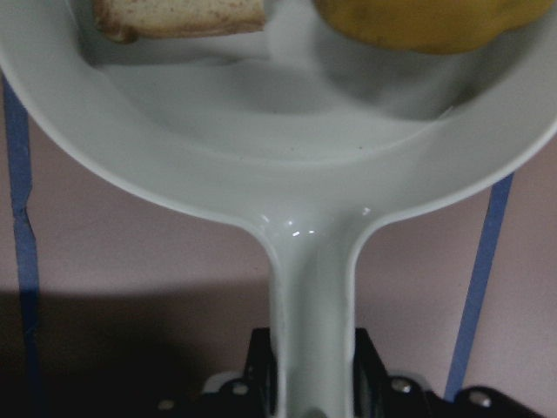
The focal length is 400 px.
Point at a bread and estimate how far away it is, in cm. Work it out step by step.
Pixel: (124, 21)
Opposite edges: (96, 21), (265, 21)
Span in pixels = 265 - 96 = 169 px
Real span ~ 6.2 cm
Distance from the camera = focal length * real span / span in pixels = 400 * 6.2 / 169 = 14.7 cm
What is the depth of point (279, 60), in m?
0.18
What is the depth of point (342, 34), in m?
0.18
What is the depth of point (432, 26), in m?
0.14
